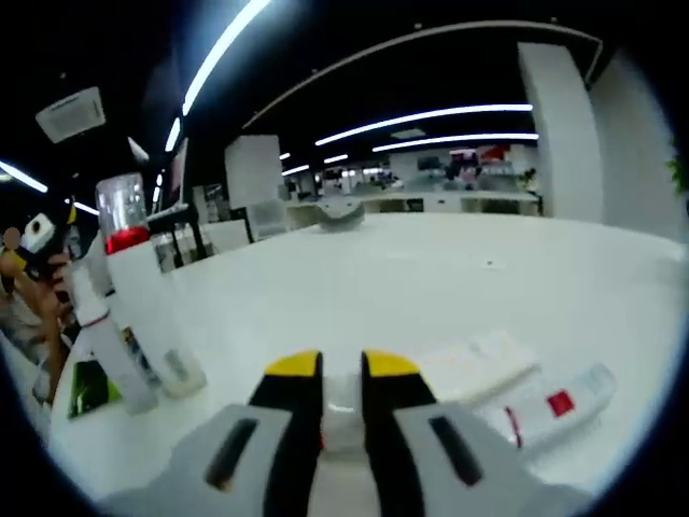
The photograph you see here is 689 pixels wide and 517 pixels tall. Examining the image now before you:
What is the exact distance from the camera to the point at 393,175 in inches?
198.69

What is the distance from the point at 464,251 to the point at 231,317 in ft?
1.36

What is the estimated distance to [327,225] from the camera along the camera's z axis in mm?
709

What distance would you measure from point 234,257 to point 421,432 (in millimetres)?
612

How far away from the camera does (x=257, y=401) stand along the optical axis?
0.07 meters

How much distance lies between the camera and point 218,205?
15.450ft

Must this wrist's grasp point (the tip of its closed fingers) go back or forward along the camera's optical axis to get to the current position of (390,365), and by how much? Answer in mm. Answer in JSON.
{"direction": "back", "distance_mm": 30}

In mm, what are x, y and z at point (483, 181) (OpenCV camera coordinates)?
(2410, -1273, 3169)

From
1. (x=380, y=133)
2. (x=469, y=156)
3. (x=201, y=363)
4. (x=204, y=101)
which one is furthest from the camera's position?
(x=380, y=133)

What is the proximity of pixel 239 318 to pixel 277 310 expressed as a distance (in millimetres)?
49

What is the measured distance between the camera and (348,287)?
30.8cm

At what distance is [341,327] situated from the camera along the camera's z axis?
0.698ft

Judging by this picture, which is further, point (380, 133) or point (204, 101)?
point (380, 133)

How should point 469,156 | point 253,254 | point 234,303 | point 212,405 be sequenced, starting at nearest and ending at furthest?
point 212,405
point 234,303
point 253,254
point 469,156

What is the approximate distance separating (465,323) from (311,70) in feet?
11.57

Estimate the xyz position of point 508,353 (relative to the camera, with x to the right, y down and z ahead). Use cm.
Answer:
(13.0, 7.7, 12.9)

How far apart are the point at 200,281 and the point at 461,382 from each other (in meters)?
0.47

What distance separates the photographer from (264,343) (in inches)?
7.76

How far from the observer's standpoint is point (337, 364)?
16.2cm

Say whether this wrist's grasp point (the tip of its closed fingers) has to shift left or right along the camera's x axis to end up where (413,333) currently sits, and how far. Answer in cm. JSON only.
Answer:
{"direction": "right", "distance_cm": 5.2}

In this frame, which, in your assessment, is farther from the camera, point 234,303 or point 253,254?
point 253,254

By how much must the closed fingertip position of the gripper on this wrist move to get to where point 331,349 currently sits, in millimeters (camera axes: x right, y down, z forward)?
(-21, 24, 53)

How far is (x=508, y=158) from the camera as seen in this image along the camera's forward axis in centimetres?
361.0

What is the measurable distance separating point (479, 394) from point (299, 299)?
0.23 m

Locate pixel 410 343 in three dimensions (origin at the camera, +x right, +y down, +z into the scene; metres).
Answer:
(0.057, 0.074, 0.175)

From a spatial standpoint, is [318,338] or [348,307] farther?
[348,307]

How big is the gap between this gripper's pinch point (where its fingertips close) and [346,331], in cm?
8.0
